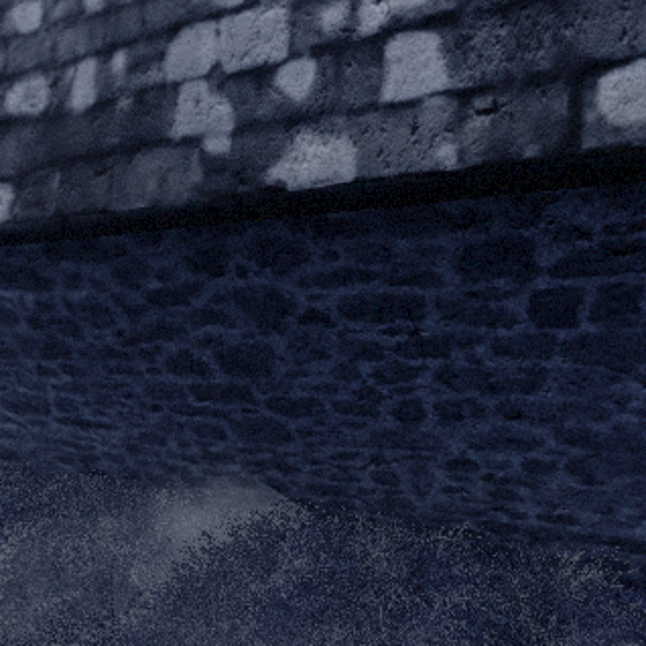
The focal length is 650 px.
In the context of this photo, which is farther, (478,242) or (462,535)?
(462,535)

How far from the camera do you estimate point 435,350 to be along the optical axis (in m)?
3.50

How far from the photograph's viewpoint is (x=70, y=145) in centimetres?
347

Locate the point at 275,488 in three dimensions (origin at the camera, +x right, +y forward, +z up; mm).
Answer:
(-366, 4658, -1202)

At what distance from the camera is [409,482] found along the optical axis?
13.7 ft

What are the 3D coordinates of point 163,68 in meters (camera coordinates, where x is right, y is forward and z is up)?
(-0.84, 3.33, 1.32)

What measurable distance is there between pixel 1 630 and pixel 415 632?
2.94 meters

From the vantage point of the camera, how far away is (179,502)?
513cm

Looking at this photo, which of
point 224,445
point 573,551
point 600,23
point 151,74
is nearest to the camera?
point 600,23

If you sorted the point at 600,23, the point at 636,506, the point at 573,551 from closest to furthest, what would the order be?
the point at 600,23 < the point at 636,506 < the point at 573,551

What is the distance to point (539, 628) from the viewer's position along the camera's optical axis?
3576 mm

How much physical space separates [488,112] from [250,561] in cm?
331

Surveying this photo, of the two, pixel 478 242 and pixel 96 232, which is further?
pixel 96 232

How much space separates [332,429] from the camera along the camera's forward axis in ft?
13.4

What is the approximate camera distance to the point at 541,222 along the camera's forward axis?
2.94 m

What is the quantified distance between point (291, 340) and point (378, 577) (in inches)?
60.9

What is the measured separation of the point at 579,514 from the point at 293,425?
169 cm

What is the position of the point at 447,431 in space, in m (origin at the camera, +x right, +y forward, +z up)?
(0.67, 3.83, -0.62)

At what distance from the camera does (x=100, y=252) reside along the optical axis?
12.3 feet

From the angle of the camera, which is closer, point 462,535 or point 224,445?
point 462,535

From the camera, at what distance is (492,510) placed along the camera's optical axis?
162 inches

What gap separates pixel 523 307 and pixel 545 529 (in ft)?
5.27

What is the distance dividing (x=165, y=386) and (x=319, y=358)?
1213mm
